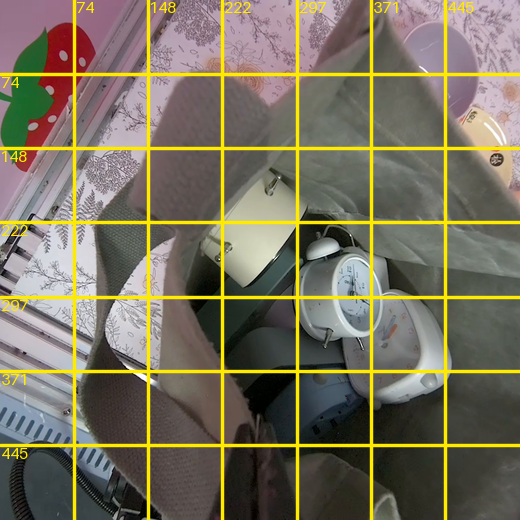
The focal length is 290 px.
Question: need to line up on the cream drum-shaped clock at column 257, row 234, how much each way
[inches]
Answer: 0.0in to the left, then 0.6in up

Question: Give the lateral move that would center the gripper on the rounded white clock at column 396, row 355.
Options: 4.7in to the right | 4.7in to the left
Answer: 4.7in to the right

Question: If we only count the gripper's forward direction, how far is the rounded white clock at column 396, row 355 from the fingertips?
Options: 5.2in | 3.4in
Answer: 5.2in

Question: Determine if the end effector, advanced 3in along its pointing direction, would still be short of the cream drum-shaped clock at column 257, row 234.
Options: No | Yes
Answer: Yes

